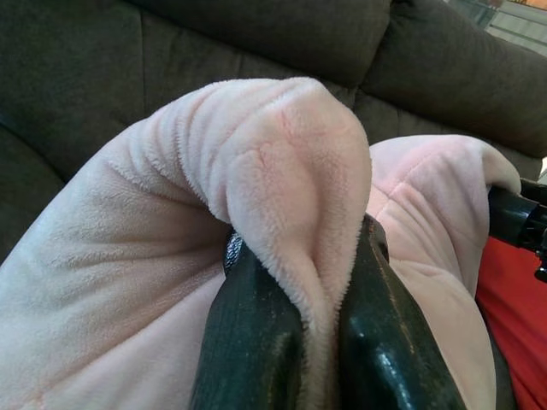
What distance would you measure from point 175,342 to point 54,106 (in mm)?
498

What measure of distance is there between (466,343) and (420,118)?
750 millimetres

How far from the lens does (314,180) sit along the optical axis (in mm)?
61

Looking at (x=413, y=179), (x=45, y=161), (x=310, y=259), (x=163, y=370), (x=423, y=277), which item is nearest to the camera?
(x=310, y=259)

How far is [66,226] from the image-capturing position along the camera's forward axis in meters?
0.09

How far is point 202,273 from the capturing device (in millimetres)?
103

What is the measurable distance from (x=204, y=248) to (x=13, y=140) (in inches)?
19.78

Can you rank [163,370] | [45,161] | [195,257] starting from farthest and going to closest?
[45,161] > [195,257] > [163,370]

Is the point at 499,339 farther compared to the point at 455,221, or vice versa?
the point at 499,339

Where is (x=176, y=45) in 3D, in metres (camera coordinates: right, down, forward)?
(-0.150, -0.238, 0.523)

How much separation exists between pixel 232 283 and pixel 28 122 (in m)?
0.54

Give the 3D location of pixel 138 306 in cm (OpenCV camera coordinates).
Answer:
(-3.7, 2.8, 9.4)

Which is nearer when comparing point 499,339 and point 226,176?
point 226,176

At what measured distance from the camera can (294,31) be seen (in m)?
0.56

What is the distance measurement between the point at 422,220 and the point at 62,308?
166 mm

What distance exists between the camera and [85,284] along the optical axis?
0.298 feet

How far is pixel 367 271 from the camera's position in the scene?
0.06 m

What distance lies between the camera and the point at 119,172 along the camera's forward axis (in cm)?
9.4

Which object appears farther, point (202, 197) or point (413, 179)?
point (413, 179)

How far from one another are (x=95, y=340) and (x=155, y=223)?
33mm

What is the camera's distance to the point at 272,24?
1.796 feet

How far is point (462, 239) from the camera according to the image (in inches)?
7.75

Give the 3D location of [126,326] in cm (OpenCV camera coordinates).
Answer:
(-3.9, 3.3, 9.1)
